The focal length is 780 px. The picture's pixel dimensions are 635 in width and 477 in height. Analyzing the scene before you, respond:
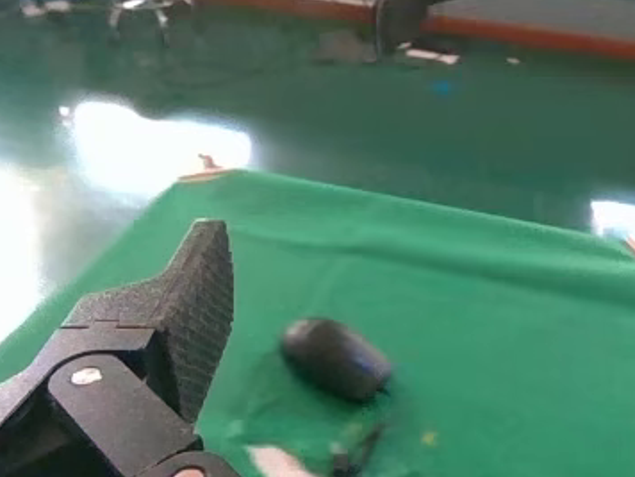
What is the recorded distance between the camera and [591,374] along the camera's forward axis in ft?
1.91

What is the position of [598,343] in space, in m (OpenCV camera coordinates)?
(0.226, 0.085, 0.603)

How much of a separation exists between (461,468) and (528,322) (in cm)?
15.1

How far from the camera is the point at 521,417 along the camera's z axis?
55.7cm

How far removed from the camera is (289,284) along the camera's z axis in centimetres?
67.1

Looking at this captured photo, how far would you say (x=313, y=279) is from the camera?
674mm

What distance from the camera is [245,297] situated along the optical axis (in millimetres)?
660

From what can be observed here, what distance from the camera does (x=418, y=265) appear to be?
68.1 cm

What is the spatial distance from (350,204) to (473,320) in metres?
0.18

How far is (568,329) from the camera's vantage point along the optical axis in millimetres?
616

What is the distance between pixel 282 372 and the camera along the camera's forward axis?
600 mm

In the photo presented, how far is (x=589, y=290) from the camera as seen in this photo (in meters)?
0.65

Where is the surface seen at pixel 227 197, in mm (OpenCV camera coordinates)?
(-83, -40, 764)

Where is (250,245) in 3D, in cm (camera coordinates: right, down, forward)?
(-5.6, 0.6, 70.8)
